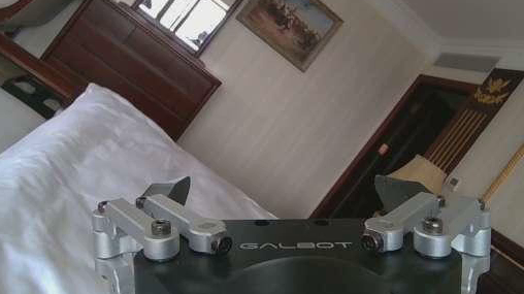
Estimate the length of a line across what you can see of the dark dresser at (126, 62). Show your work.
Real span ≈ 112.7 cm
Edges: (70, 21), (196, 113)
Span in pixels = √((196 - 70)² + (113 - 21)²) = 156 px
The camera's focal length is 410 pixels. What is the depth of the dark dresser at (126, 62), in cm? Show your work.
Depth = focal length × real span / span in pixels = 410 × 112.7 / 156 = 296.2 cm
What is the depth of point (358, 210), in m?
3.934
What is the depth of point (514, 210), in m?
2.288
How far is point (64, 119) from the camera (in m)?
1.191
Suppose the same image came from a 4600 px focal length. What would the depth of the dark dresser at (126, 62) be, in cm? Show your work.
Depth = focal length × real span / span in pixels = 4600 × 112.7 / 156 = 3323.2 cm
